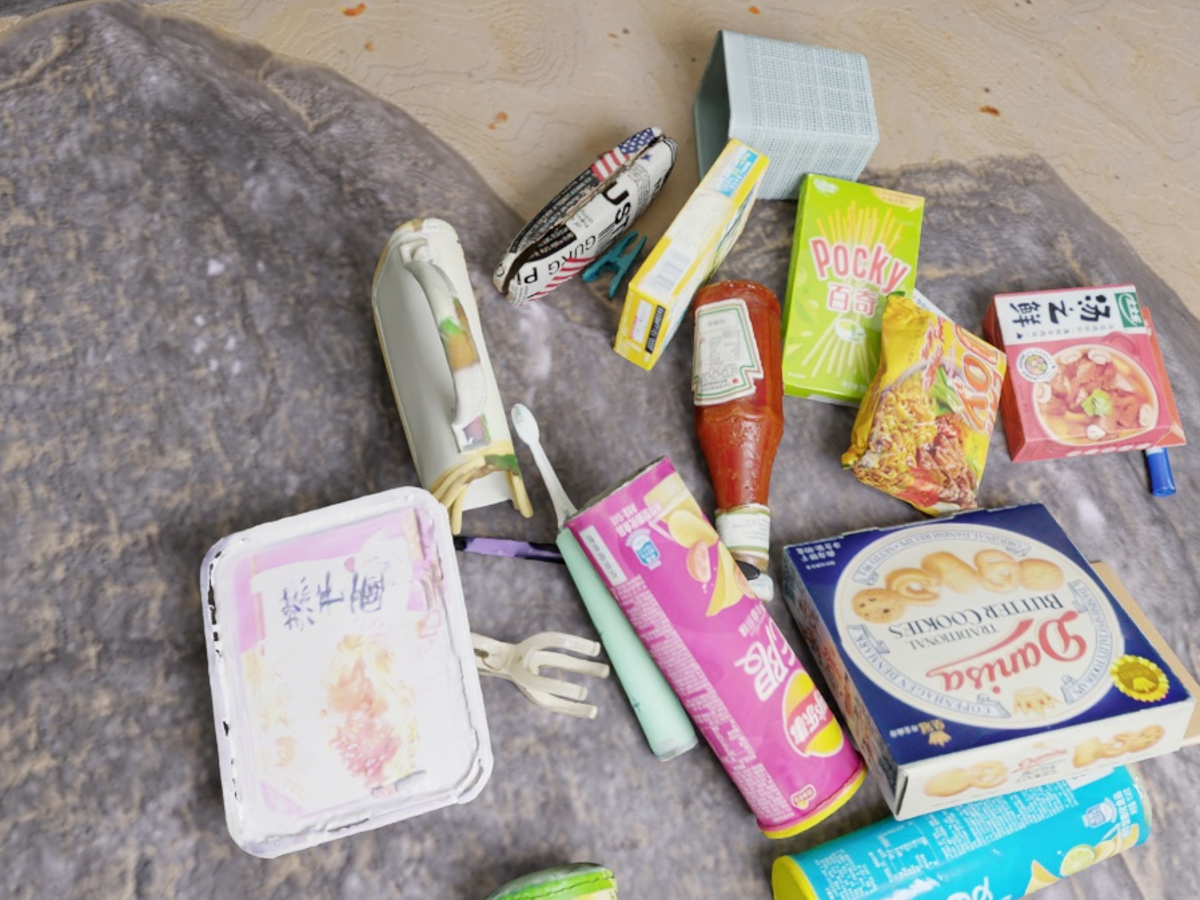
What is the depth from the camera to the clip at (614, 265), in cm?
83.6
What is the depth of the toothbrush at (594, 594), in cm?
71.0
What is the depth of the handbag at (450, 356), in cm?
69.0
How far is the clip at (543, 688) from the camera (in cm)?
70.8
